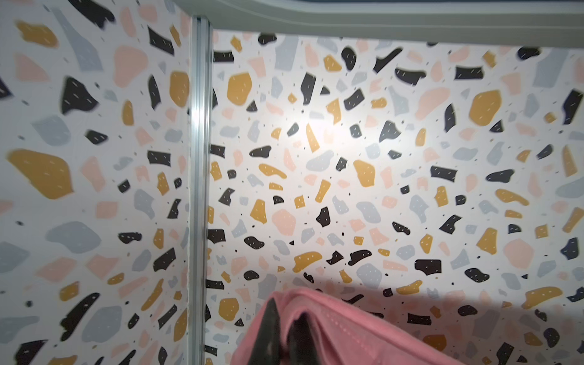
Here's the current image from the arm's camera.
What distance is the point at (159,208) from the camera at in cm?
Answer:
~38.8cm
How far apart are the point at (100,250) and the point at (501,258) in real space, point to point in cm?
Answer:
~74.3cm
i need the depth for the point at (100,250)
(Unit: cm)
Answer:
~29.1cm
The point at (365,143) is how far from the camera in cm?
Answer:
~45.0cm
